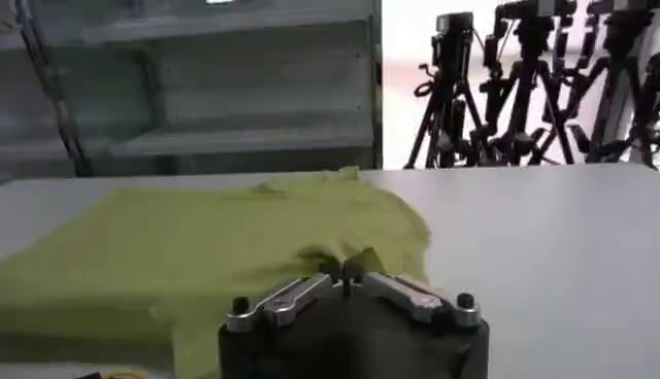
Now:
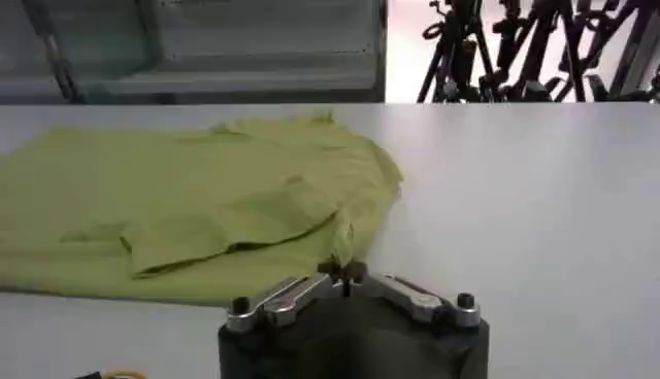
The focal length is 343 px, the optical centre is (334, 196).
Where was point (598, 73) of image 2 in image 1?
[579, 123]
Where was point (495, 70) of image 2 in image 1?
[484, 124]
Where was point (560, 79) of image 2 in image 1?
[544, 130]
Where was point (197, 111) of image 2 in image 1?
[210, 180]
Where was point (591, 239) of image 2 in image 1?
[608, 313]
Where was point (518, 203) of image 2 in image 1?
[532, 275]
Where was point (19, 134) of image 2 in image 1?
[38, 209]
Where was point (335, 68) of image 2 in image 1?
[333, 126]
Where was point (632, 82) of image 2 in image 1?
[610, 133]
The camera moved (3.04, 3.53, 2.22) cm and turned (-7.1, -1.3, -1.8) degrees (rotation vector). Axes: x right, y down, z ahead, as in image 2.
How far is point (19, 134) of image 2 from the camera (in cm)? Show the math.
In image 1: (38, 209)
Lens distortion: small
Corrected for the turn = (38, 209) rotated by (7.1, 1.3, 1.8) degrees = (50, 158)
Disparity in x = 50 - 19 = 31 px
Pixels from centre = 50 - 334 = -284 px
Depth = (focal length · move right - pixels from centre · move ahead) / disparity = (343 · 3.04 - (-284) · 2.22) / 31 = (1042.72 - (-630.48)) / 31 = 1673.2 / 31 = 54.0 cm
